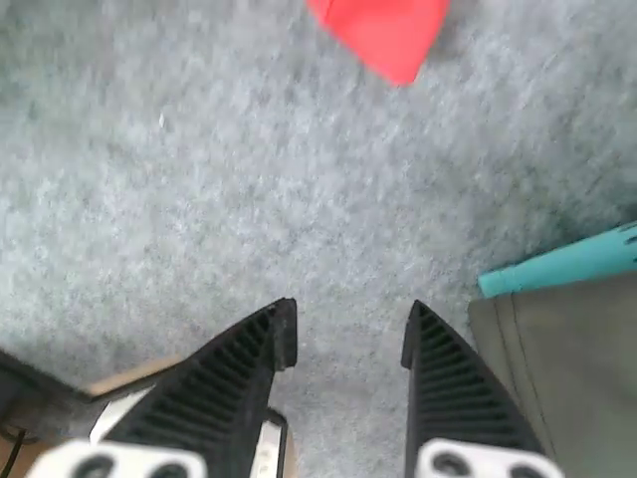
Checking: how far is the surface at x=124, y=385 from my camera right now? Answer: 25.0 cm
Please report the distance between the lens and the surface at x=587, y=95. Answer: 19.1 cm
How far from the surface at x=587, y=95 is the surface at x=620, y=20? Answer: 3.0 cm
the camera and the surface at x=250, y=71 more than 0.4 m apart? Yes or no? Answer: no
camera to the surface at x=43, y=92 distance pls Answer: 18.9 cm
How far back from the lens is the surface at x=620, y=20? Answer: 18.0 cm
